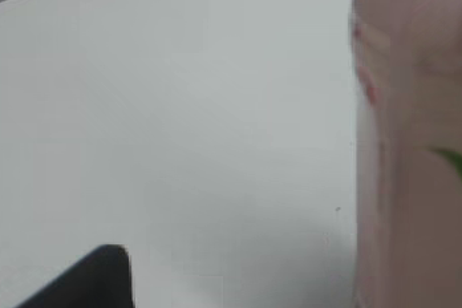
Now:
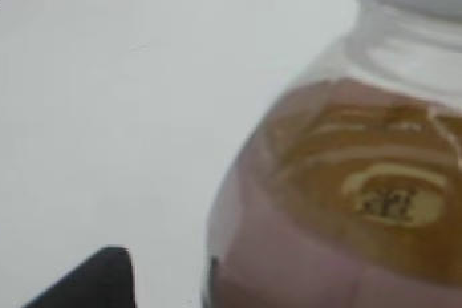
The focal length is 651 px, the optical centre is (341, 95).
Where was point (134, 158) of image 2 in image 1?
[312, 40]
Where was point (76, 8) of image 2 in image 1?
out of view
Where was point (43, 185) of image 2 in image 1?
[246, 54]
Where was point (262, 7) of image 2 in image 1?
out of view
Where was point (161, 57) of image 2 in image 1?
out of view
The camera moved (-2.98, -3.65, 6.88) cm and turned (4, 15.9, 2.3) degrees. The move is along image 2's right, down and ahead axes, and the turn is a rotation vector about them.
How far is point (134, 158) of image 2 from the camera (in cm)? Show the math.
Same point in image 1: (312, 40)
Lens distortion: small
With the camera's turn undone = (312, 40) rotated by (-4, -15.9, -2.3) degrees = (123, 89)
Parallax in y = 89 − 158 = -69 px
Pixels from centre = 89 − 95 = -6 px
Depth = (focal length × move down − pixels from centre × move ahead) / parallax = (651 × (-3.65) − (-6) × 6.88) / (-69) = (-2376.15 − (-41.28)) / (-69) = -2334.87 / (-69) = 33.8 cm
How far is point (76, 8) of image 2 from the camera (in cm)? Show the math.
Same point in image 1: out of view, so can't triangulate
Depth ≈ 49.9 cm
